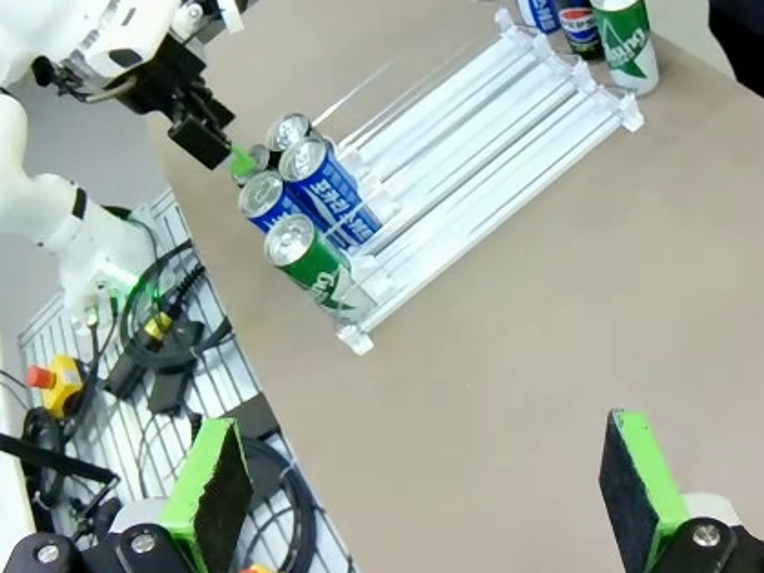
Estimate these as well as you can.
Query: How far away does the green can at [298, 249] sit from the point where this was shot?
(A) 13.0 inches
(B) 63.5 inches
(C) 22.1 inches
(D) 37.5 inches
Result: C
Query: Determine whether the green can at [298, 249] is wider than 1 inch.
(A) Yes
(B) No
Result: A
